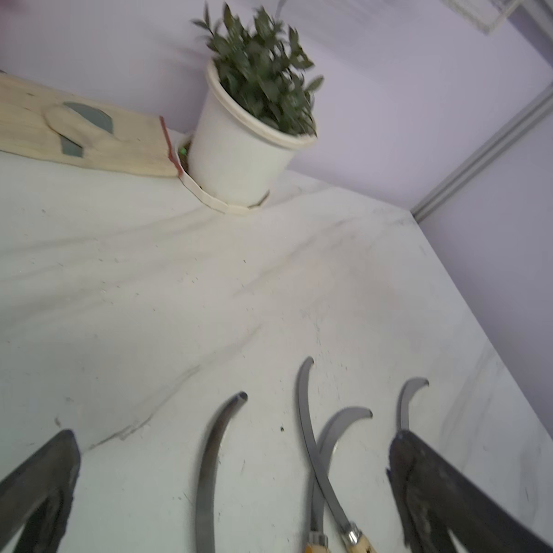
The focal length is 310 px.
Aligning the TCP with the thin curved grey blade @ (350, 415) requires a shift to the right.
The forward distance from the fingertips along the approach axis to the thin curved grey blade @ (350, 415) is 19.3 centimetres.
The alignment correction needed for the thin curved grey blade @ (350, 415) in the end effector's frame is 13.0 centimetres to the right and 21.9 centimetres down.
